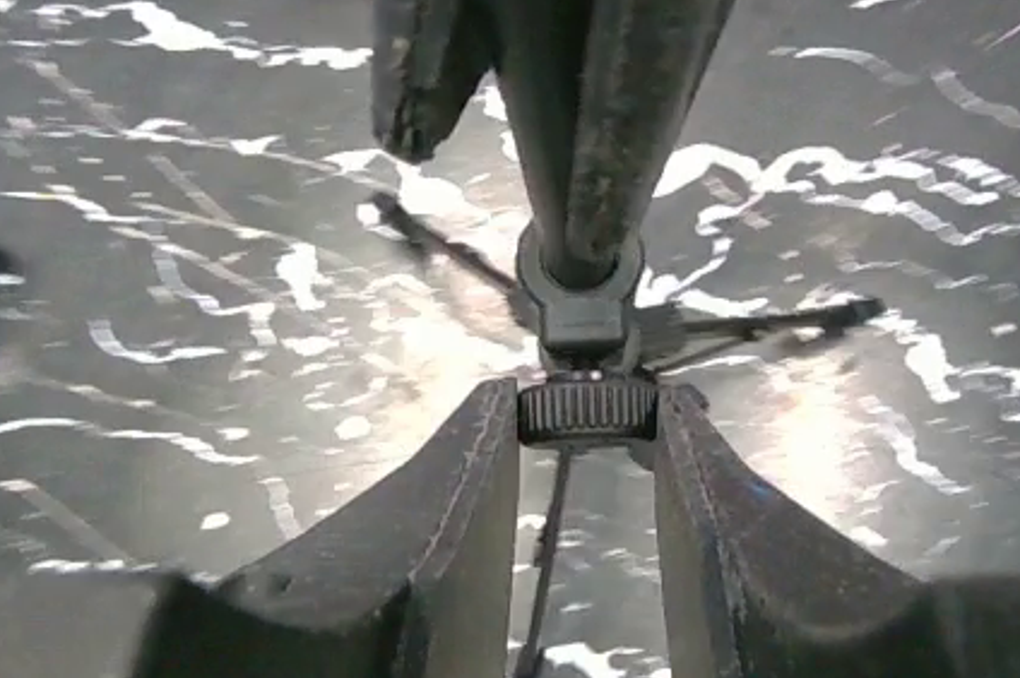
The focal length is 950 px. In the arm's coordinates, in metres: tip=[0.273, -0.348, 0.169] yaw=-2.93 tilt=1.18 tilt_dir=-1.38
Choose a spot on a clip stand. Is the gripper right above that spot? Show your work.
Clip stand: pixel (600, 342)
Spot straight below the gripper: (593, 411)
Gap right in the image ≈ 0.001 m
Gap up in the image ≈ 0.008 m
Image right, in the arm's axes = (cos(yaw), sin(yaw)) = (cos(-2.93), sin(-2.93)) = (-0.978, -0.210)
Image up, in the arm's axes = (-sin(yaw), cos(yaw)) = (0.210, -0.978)
Move = gap right · image right + gap up · image up = 0.001 · (-0.978, -0.210) + 0.008 · (0.210, -0.978) = (0.001, -0.008) m
New position = tip + move = (0.273, -0.348) + (0.001, -0.008) = (0.274, -0.356) m
Distance to move = √(0.001² + (-0.008)²) = 0.008 m
Lined up (within 0.02 m)? 0.008 < 0.02, so yes
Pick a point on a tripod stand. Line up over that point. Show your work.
Tripod stand: pixel (662, 335)
Spot straight below the gripper: (593, 411)
Gap right in the image ≈ 0.032 m
Gap up in the image ≈ 0.053 m
Image right, in the arm's axes = (cos(yaw), sin(yaw)) = (cos(-2.93), sin(-2.93)) = (-0.978, -0.210)
Image up, in the arm's axes = (-sin(yaw), cos(yaw)) = (0.210, -0.978)
Move = gap right · image right + gap up · image up = 0.032 · (-0.978, -0.210) + 0.053 · (0.210, -0.978) = (-0.020, -0.059) m
New position = tip + move = (0.273, -0.348) + (-0.020, -0.059) = (0.253, -0.407) m
Distance to move = √((-0.020)² + (-0.059)²) = 0.062 m
Lined up to begin with (within 0.02 m)? 0.062 ≥ 0.02, so no
